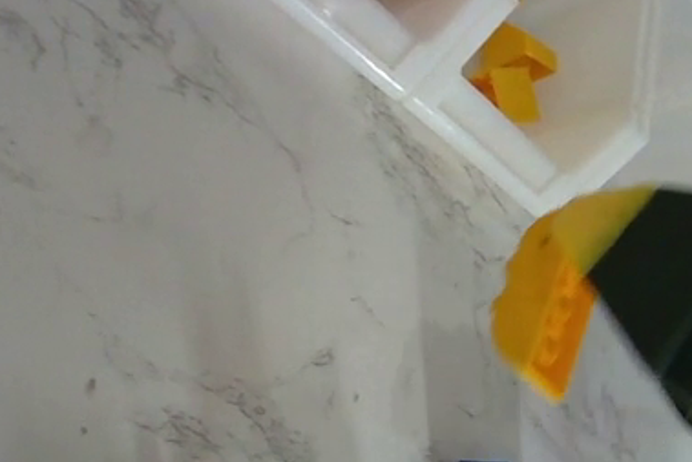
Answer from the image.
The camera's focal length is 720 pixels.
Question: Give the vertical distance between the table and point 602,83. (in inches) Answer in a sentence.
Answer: Its height is 2.4 inches.

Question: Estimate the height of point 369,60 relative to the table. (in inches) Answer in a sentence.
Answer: Its height is 1.3 inches.

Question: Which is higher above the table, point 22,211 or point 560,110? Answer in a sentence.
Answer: Point 560,110 is higher.

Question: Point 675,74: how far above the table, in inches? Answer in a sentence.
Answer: It's 1.9 inches up.

